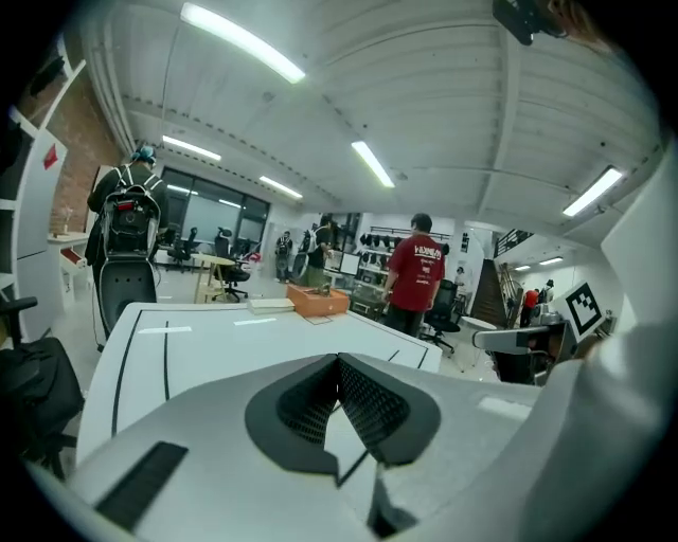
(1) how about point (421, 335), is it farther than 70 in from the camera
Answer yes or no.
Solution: Yes
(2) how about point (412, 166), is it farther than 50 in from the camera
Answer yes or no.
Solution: Yes
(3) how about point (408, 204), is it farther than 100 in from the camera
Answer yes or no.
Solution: Yes
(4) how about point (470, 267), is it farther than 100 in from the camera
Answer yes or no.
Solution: Yes
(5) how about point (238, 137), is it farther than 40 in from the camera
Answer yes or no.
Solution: Yes
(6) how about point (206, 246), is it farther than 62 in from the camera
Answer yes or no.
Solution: Yes
